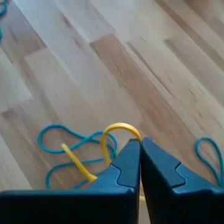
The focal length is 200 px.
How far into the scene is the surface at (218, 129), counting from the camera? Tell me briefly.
The surface at (218, 129) is at a depth of 22.8 centimeters.
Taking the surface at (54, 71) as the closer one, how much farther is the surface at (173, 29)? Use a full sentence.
The distance from the camera to the surface at (173, 29) exceeds that to the surface at (54, 71) by 5.3 centimeters.
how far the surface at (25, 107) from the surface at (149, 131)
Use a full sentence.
distance from the surface at (25, 107) to the surface at (149, 131) is roughly 12.9 centimeters
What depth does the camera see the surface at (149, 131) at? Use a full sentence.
The surface at (149, 131) has a depth from the camera of 21.5 centimeters.
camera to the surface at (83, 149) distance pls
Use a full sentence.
Along the camera's viewing axis, the surface at (83, 149) is 19.8 centimeters out.
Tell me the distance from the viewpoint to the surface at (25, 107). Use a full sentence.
The surface at (25, 107) appears at a camera distance of 20.7 centimeters.
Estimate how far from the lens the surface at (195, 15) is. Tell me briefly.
The surface at (195, 15) sits 29.9 centimeters from the camera.
